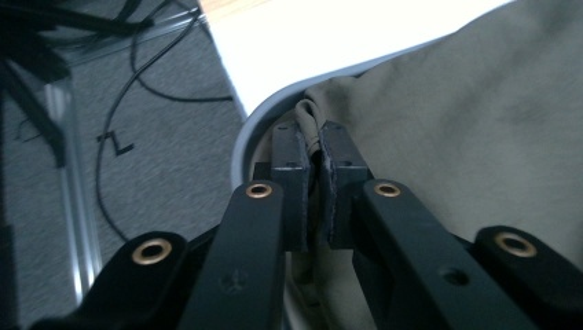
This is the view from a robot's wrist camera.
> Depth to the cloth at column 481, row 117, please.
[A] 8.2cm
[B] 14.6cm
B
> What's the front-to-back distance from point column 384, row 40 to point column 80, row 32, relative to the camera?
[A] 39.9cm
[B] 141.5cm
[C] 92.8cm
[D] 60.8cm
C
> Find the difference in distance from the camera, point column 384, row 47 versus point column 329, row 227.
[A] 13.8cm
[B] 8.2cm
A
> How far is the cloth at column 481, row 117 from point column 384, row 47?
[A] 10.9cm
[B] 4.8cm
[C] 7.2cm
A
